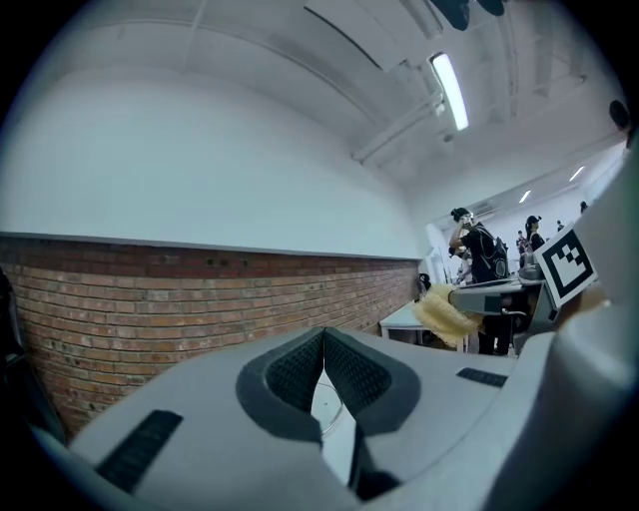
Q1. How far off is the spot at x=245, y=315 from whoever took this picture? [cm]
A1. In this image, the depth of the spot at x=245, y=315 is roughly 72.7 centimetres.

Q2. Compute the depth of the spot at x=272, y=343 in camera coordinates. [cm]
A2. In camera coordinates, the spot at x=272, y=343 has a depth of 8.0 centimetres.

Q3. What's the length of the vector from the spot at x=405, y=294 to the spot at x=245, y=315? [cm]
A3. The segment joining the spot at x=405, y=294 and the spot at x=245, y=315 has a length of 211.1 centimetres.

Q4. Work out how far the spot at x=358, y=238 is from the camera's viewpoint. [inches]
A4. The range from the camera to the spot at x=358, y=238 is 52.8 inches.

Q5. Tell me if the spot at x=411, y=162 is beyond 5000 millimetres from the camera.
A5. no

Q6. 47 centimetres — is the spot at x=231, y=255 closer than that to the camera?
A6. no

